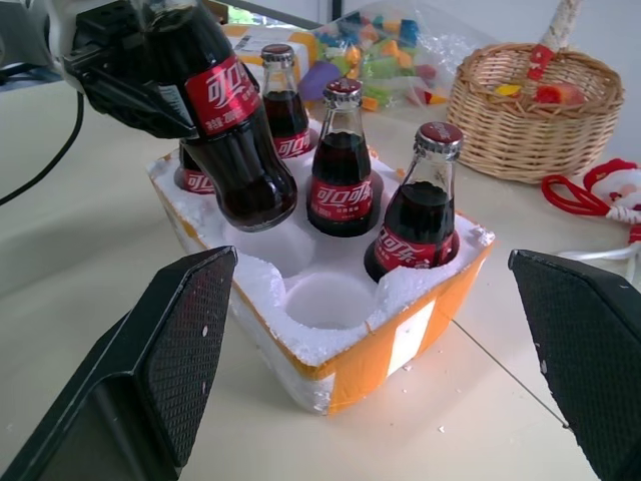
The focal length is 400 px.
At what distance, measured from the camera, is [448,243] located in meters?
0.26

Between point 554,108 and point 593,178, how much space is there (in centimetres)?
9.6

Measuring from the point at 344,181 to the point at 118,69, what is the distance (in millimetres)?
161

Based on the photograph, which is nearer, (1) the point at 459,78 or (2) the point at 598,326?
(2) the point at 598,326

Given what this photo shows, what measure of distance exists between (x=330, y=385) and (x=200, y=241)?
14.3 cm

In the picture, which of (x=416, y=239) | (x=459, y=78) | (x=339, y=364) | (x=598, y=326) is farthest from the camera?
(x=459, y=78)

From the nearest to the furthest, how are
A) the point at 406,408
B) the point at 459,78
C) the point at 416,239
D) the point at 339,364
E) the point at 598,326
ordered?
the point at 598,326, the point at 339,364, the point at 416,239, the point at 406,408, the point at 459,78

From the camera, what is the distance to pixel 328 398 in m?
0.24

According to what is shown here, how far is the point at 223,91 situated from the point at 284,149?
0.15 metres

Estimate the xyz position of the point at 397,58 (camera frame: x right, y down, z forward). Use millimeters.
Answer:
(126, -291, 628)

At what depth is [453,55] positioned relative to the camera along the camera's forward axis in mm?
592

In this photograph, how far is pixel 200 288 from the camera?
78mm

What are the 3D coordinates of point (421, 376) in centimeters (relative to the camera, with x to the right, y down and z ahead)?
(8.1, 10.6, 31.0)

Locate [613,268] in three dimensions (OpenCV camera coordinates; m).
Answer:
(0.292, 0.027, 0.387)

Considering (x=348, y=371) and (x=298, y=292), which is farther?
(x=298, y=292)

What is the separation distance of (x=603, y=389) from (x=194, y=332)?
72 millimetres

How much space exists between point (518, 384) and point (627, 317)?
0.925ft

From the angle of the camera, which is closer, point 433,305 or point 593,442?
point 593,442

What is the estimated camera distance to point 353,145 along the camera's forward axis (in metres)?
0.28

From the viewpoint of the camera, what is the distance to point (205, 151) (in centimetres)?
22.6

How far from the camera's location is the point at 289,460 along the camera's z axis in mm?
270

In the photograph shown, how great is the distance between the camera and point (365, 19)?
0.68 metres

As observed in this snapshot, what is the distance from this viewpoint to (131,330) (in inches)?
2.47
